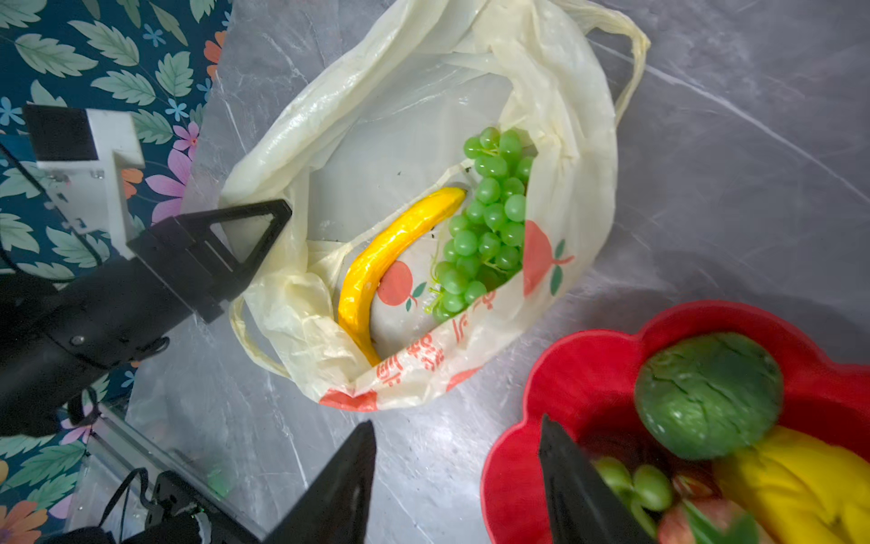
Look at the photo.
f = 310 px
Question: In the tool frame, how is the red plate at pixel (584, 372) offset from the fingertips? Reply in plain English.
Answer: The fingertips will meet the red plate at pixel (584, 372) after a gripper-frame move of 3.7in right, 2.9in down and 3.8in forward.

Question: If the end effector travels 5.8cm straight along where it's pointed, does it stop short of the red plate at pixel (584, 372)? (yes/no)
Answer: Yes

